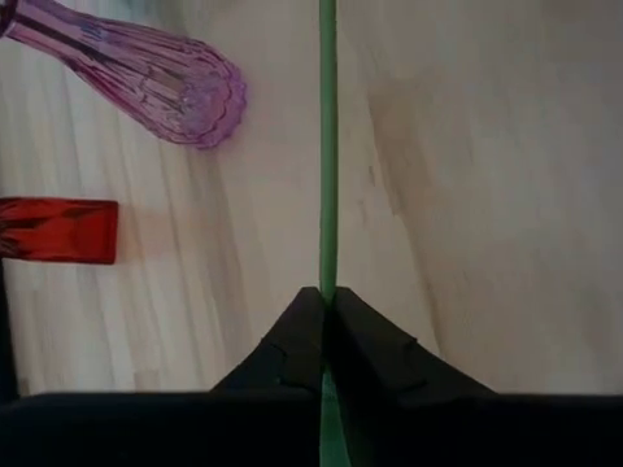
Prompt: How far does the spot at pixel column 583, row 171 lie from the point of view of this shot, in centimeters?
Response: I'd say 20.3 centimeters.

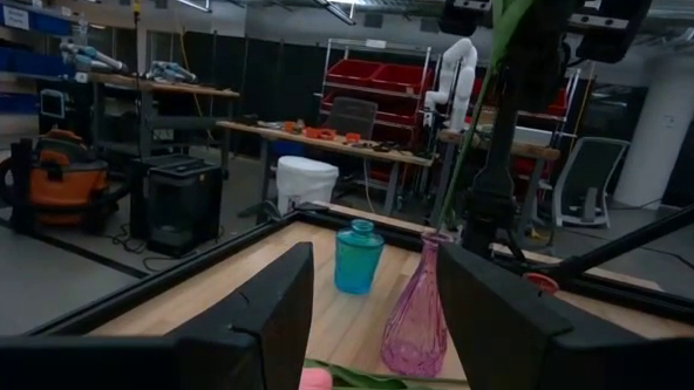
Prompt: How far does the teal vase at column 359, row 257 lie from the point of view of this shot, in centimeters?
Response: I'd say 52.1 centimeters.

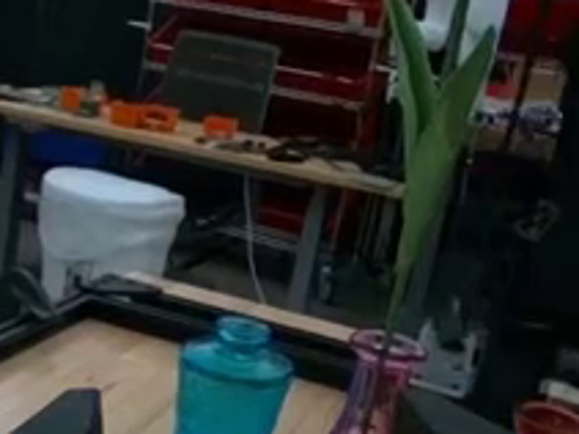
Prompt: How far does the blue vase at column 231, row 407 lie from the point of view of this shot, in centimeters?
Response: I'd say 51.4 centimeters.

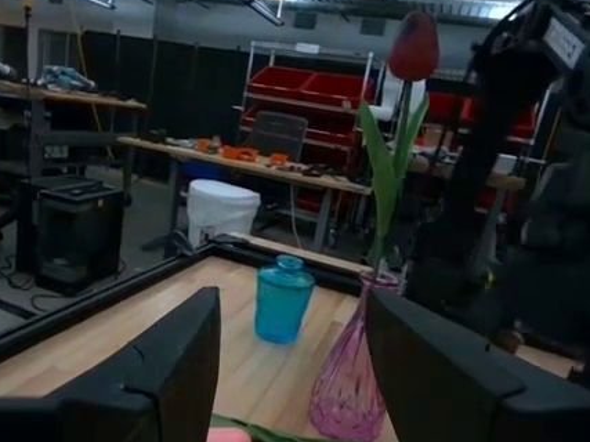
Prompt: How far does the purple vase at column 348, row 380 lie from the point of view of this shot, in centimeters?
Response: I'd say 39.5 centimeters.

